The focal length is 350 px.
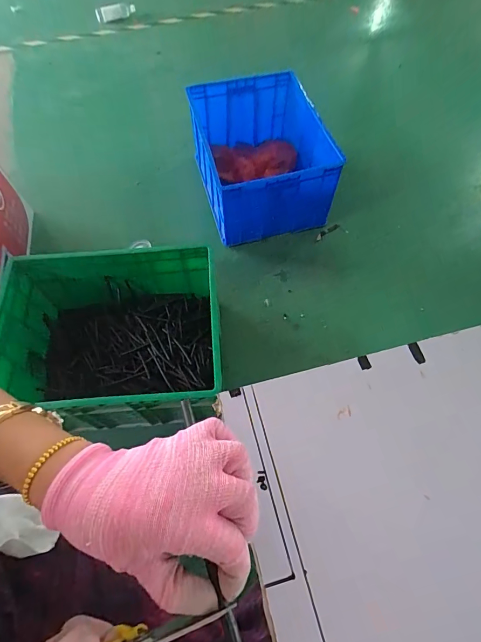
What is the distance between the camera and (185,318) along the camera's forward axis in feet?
3.42

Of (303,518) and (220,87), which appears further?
(220,87)

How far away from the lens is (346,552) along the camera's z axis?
49.9 cm

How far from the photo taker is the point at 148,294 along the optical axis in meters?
1.09

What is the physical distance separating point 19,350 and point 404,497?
938mm

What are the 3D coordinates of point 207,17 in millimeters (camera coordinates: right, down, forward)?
(-164, -1525, 1768)

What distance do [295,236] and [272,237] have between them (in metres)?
0.08

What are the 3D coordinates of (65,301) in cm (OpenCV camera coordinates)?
(-53.7, -5.9, 107.9)

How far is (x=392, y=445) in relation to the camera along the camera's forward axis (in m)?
0.53

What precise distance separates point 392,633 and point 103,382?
0.82 metres

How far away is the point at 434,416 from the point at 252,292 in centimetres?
71.1

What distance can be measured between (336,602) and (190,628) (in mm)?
359

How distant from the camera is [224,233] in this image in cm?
124.4

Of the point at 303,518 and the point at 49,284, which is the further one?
the point at 49,284

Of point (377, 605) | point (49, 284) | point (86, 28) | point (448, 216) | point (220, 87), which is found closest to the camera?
point (377, 605)

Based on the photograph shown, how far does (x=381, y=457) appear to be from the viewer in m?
0.53

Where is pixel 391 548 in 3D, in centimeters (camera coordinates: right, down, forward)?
(21.1, 31.8, 49.3)

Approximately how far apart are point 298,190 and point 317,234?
0.20m

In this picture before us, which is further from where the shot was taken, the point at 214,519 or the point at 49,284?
the point at 49,284

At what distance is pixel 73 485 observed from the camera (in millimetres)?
226

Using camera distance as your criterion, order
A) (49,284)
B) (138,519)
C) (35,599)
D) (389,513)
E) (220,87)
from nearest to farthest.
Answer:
(138,519)
(35,599)
(389,513)
(49,284)
(220,87)

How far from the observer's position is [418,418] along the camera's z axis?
1.754 ft

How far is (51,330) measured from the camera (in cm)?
103.8
